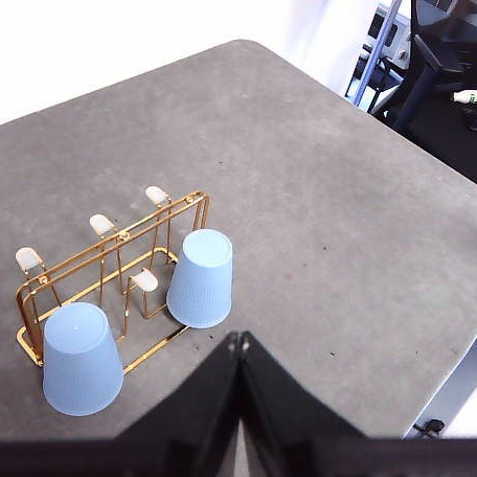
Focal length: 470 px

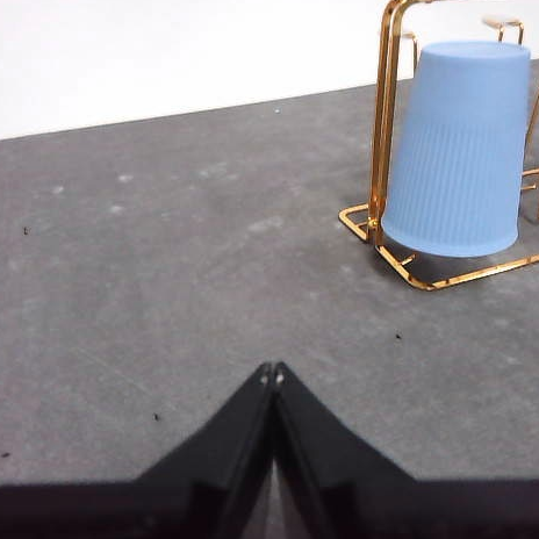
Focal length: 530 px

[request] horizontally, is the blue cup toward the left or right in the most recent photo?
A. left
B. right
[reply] B
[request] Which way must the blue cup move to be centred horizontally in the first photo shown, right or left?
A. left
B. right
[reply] B
